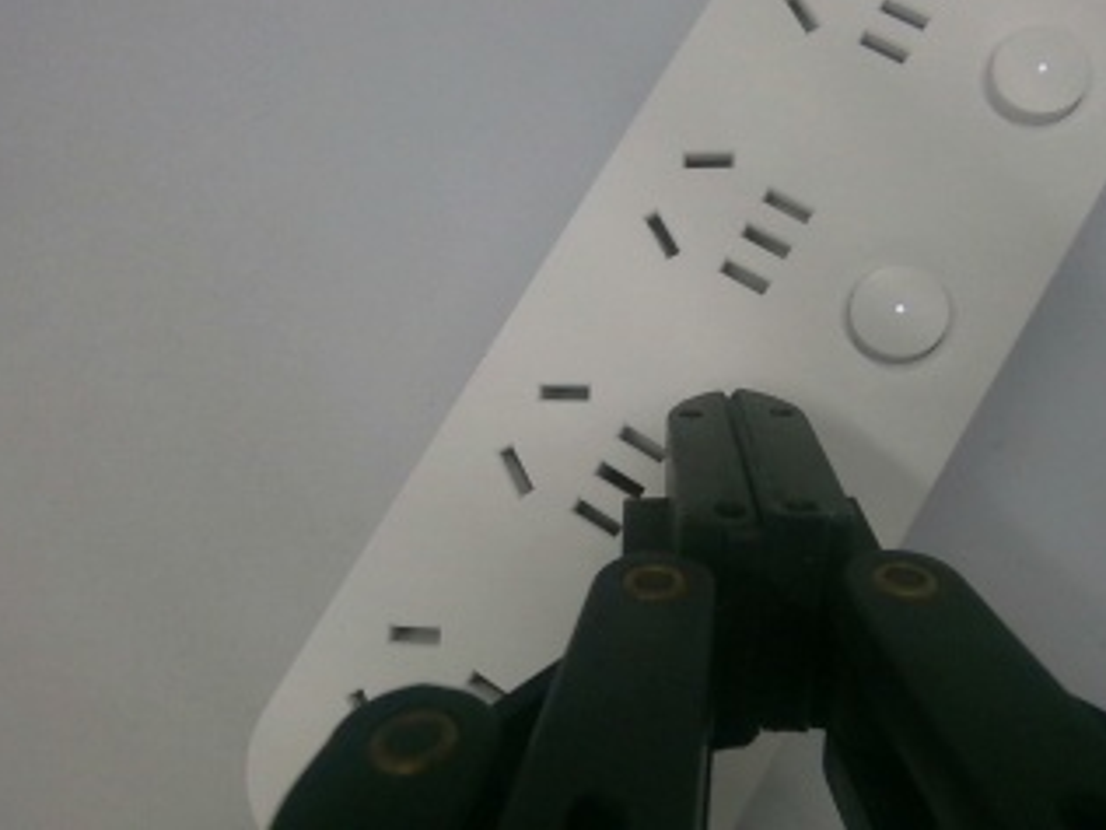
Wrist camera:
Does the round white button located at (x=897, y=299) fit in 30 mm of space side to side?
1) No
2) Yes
2) Yes

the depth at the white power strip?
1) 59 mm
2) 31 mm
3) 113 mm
3) 113 mm

